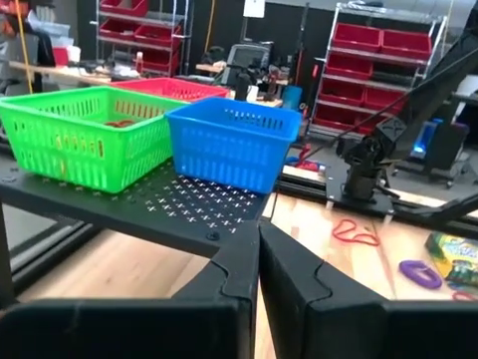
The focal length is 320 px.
From one end to the other, the red basket located at x=360, y=38 is roughly 0.561 m.
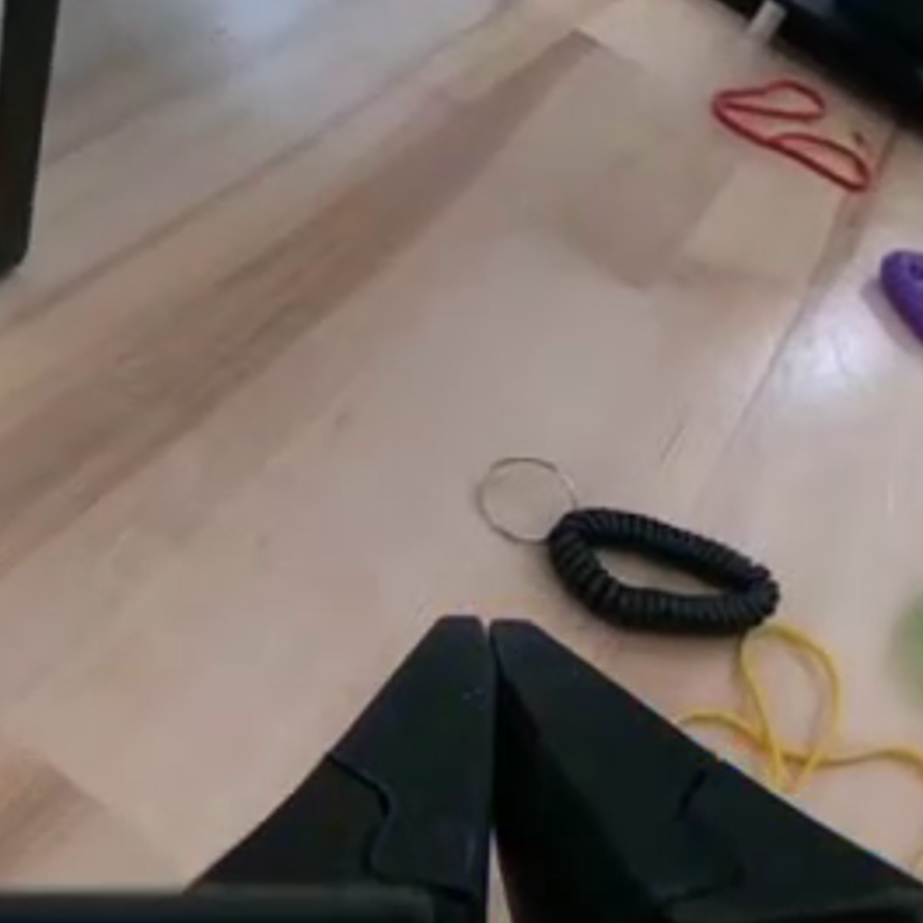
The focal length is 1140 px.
From one end to the other, the black coil located at x=599, y=529 is roughly 0.060 m.
